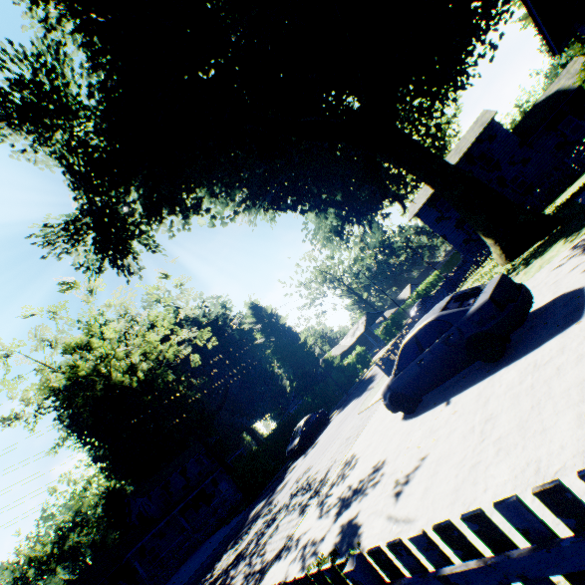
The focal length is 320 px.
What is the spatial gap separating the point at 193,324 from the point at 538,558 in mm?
57669

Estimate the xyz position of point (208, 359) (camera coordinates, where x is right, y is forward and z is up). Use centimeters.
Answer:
(-1376, 5304, -1116)

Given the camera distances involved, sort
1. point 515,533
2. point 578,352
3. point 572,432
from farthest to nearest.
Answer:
point 578,352 → point 572,432 → point 515,533

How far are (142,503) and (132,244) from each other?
38.2m

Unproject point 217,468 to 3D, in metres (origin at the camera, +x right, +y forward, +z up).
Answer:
(-9.02, 38.43, -21.53)

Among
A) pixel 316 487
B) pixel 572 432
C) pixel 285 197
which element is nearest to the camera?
pixel 572 432

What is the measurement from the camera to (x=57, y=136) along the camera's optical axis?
18.7 m

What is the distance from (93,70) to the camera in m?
11.8

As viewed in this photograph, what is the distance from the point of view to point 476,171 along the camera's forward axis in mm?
29505

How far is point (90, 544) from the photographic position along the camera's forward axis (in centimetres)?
6692

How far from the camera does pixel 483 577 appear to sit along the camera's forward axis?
56.2 inches

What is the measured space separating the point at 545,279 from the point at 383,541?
26.3 feet

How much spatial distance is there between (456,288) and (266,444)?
2146cm

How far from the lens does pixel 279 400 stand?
69.4 meters

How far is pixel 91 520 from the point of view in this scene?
220 ft

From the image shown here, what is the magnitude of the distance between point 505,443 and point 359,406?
1579 centimetres

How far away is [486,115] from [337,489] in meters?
34.1

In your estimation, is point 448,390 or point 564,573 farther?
point 448,390

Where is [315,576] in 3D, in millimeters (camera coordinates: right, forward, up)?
(175, 2306, -2125)

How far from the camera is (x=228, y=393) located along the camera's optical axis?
202 feet

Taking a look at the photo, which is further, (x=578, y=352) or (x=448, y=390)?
(x=448, y=390)

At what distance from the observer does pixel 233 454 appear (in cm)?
3997
